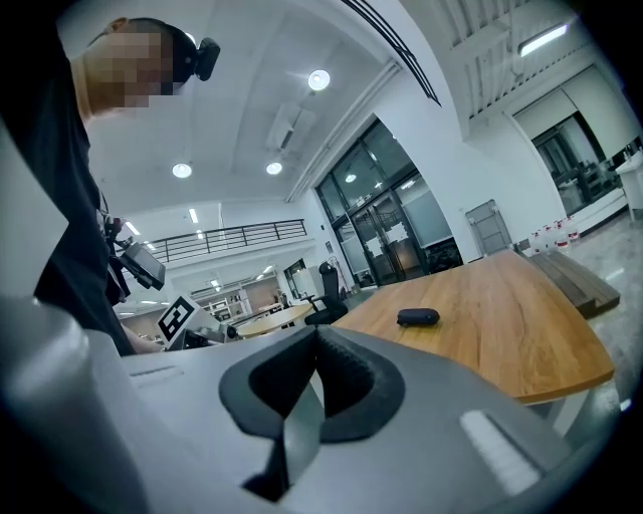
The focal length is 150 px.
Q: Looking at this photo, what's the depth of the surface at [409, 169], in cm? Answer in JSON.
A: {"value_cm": 291.3}
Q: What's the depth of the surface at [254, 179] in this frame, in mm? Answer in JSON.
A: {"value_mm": 4405}
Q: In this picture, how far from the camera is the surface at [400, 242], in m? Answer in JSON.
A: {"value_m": 3.575}
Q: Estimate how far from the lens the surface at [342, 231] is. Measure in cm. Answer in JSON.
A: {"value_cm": 502.8}
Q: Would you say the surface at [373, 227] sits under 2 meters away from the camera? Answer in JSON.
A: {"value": false}
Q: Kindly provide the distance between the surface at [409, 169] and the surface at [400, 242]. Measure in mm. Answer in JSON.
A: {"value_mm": 1777}
